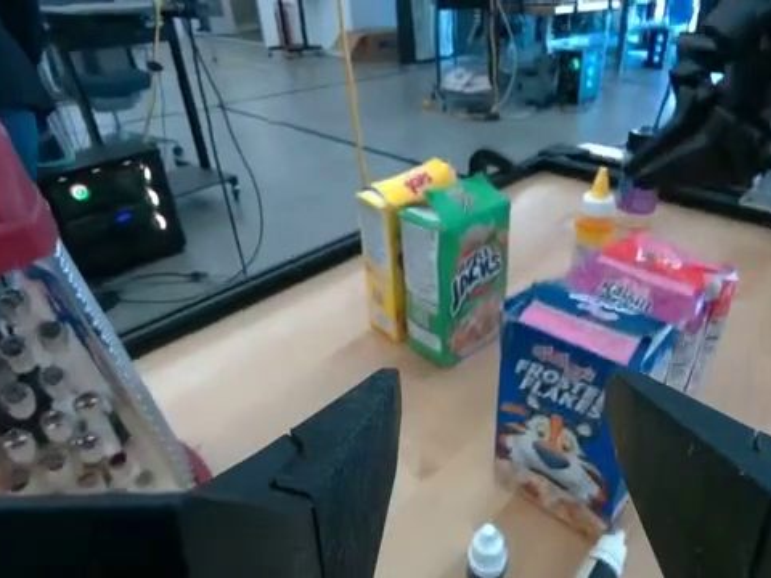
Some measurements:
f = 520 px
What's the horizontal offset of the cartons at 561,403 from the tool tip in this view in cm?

4.1 centimetres to the right

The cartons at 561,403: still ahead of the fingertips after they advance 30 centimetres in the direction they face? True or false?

False

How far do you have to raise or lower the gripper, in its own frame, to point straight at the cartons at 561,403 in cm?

7.8 centimetres down

